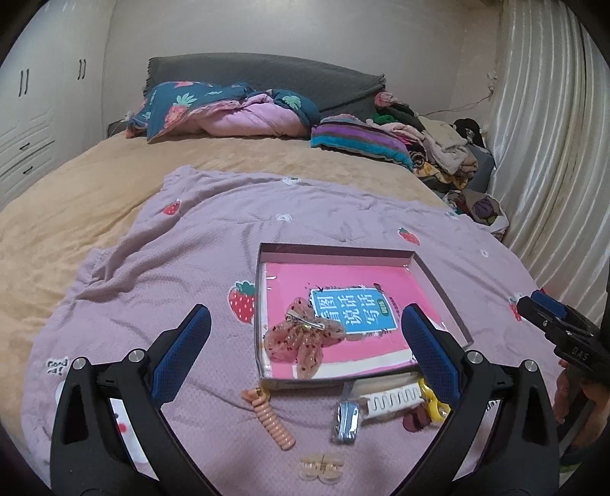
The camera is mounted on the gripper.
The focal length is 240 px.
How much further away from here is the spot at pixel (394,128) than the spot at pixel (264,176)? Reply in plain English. It's 84.7 centimetres farther away.
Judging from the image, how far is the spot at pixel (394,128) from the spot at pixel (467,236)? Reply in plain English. About 121.1 centimetres.
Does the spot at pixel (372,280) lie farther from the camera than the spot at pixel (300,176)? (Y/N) N
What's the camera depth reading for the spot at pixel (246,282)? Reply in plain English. I'd estimate 34.8 centimetres.
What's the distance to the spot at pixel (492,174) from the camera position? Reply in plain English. 148.4 centimetres or so.
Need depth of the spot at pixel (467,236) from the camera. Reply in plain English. Approximately 62.8 centimetres.
